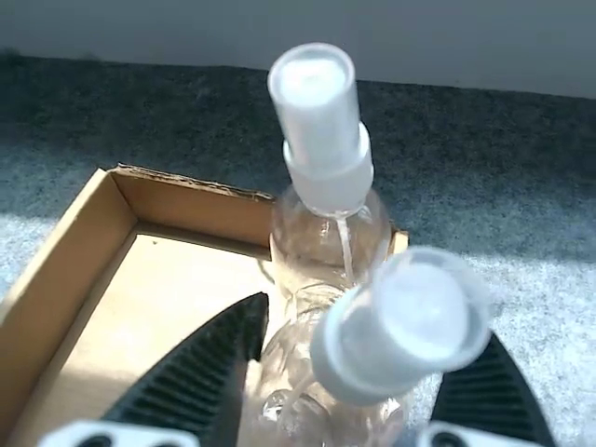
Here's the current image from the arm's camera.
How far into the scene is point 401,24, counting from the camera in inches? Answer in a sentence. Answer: Point 401,24 sits about 11.2 inches away.
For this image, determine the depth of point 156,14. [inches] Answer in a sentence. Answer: It's about 11.6 inches away.
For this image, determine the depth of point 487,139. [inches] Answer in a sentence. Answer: That's 11.3 inches.
